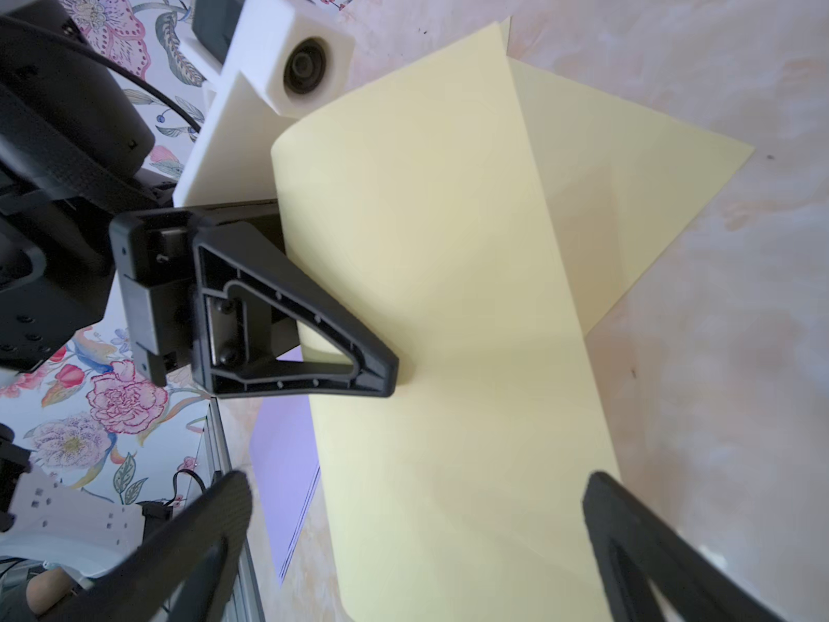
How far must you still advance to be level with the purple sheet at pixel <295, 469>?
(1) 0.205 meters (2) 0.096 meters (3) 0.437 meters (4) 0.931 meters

1

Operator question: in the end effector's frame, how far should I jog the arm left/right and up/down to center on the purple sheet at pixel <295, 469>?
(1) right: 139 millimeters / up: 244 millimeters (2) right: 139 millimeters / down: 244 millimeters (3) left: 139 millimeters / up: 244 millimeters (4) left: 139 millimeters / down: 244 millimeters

4

